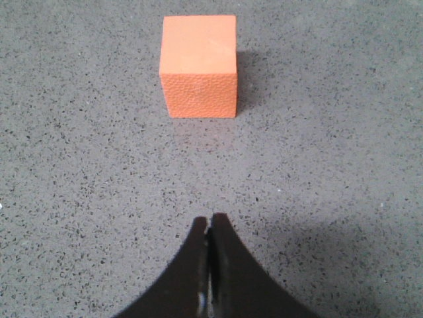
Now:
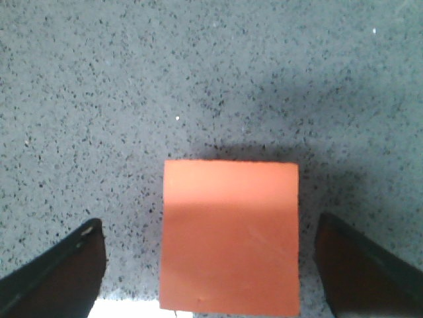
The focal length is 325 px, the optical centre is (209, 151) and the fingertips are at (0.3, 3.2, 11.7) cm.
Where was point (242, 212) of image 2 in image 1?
[205, 34]
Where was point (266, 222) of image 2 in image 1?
[218, 37]
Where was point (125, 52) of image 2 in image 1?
[142, 12]
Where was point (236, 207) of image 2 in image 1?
[202, 32]
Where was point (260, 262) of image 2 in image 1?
[215, 52]
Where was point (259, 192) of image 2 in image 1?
[214, 26]
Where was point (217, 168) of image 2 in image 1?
[192, 18]
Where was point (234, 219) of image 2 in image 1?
[200, 36]
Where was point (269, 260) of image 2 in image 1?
[220, 51]
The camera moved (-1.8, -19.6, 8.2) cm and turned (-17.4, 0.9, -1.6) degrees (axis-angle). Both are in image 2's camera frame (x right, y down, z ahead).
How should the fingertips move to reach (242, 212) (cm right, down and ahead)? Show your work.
In image 1: (205, 34)
Lens distortion: small
With the camera's turn undone = (205, 34) rotated by (17.4, -0.9, 1.6) degrees = (204, -96)
Shift in y = -96 - 212 = -308 px
Pixels from centre = -96 - 151 = -247 px
Depth = (focal length × move down - pixels from centre × move ahead) / shift = (325 × (-19.6) - (-247) × 8.2) / (-308) = (-6370 - (-2025.4)) / (-308) = -4344.6 / (-308) = 14.1 cm
Right of the camera = (x - centre x) × depth / focal length = (242 - 209) × 14.1 / 325 = 1.4 cm
Down from the camera = (y - centre y) × depth / focal length = (212 - 151) × 14.1 / 325 = 2.6 cm
Offset = (right, down, depth) - fingertips = (1.4, 2.6, 14.1) - (0.3, 3.2, 11.7) = (1.1, -0.6, 2.4) cm
Would the fingertips close on that exact spot? no
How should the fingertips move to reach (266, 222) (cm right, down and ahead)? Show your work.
In image 1: (218, 37)
Lens distortion: small
With the camera's turn undone = (218, 37) rotated by (17.4, -0.9, 1.6) degrees = (219, -91)
Shift in y = -91 - 222 = -313 px
Pixels from centre = -91 - 151 = -242 px
Depth = (focal length × move down - pixels from centre × move ahead) / shift = (325 × (-19.6) - (-242) × 8.2) / (-313) = (-6370 - (-1984.4)) / (-313) = -4385.6 / (-313) = 14.0 cm
Right of the camera = (x - centre x) × depth / focal length = (266 - 209) × 14.0 / 325 = 2.5 cm
Down from the camera = (y - centre y) × depth / focal length = (222 - 151) × 14.0 / 325 = 3.1 cm
Offset = (right, down, depth) - fingertips = (2.5, 3.1, 14.0) - (0.3, 3.2, 11.7) = (2.2, -0.1, 2.3) cm
Would the fingertips close on that exact spot? no
